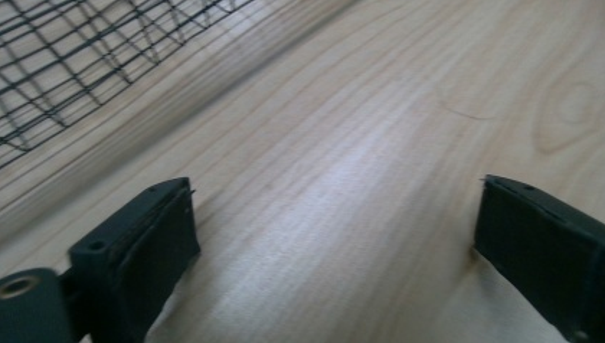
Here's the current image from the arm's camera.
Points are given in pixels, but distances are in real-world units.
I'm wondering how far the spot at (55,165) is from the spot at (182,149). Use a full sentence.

The segment joining the spot at (182,149) and the spot at (55,165) has a length of 0.044 metres.

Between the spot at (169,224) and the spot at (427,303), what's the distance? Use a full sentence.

The distance separating the spot at (169,224) and the spot at (427,303) is roughly 0.076 metres.

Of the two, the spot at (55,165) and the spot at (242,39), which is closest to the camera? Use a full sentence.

In this photo, of the spot at (55,165) and the spot at (242,39), the one closer to the camera is the spot at (55,165).

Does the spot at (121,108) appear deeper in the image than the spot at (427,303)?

Yep

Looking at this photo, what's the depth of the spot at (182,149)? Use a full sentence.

From the lens, the spot at (182,149) is about 0.113 metres away.

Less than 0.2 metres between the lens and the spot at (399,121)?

Yep

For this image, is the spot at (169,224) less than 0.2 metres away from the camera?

Yep

